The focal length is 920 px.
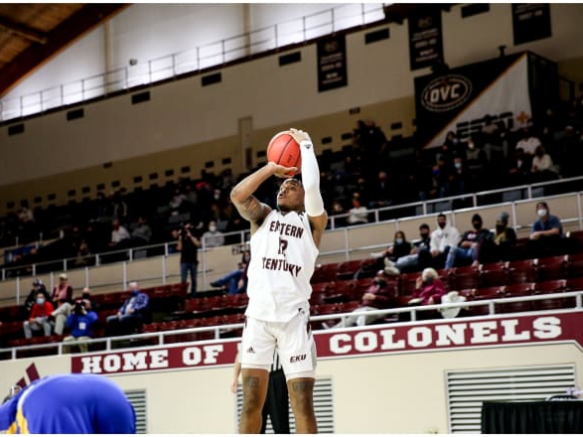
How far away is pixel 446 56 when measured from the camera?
2049 cm

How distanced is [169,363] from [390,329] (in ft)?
10.7

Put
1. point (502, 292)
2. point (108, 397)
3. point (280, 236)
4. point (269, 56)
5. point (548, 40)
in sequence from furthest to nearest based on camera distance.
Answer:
point (269, 56) → point (548, 40) → point (502, 292) → point (280, 236) → point (108, 397)

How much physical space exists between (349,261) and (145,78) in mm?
12741

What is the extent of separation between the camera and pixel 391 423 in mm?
10683

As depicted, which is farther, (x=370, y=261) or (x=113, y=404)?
(x=370, y=261)

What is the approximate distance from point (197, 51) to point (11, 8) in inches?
216

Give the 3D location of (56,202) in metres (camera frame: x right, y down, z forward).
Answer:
(-6.70, -0.47, 26.14)

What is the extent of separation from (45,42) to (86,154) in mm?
3986

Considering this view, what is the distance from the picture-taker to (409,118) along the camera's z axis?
21.1 m

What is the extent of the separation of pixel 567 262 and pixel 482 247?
51.6 inches

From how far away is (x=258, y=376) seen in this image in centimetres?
535

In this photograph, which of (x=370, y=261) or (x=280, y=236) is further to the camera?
(x=370, y=261)

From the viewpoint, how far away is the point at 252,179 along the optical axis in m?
5.42

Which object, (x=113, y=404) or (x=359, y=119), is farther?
(x=359, y=119)

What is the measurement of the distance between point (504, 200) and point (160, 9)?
1394 centimetres

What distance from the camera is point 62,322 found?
595 inches

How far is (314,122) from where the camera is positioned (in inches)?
883

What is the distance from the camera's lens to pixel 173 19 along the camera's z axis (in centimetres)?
2558

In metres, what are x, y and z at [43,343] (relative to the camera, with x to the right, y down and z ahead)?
(-4.02, 2.02, 14.89)

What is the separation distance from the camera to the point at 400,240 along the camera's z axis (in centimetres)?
1376

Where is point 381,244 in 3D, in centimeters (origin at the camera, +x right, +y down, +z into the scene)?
(156, 46, 1594)

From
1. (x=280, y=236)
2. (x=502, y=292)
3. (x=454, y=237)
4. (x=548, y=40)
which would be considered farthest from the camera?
(x=548, y=40)
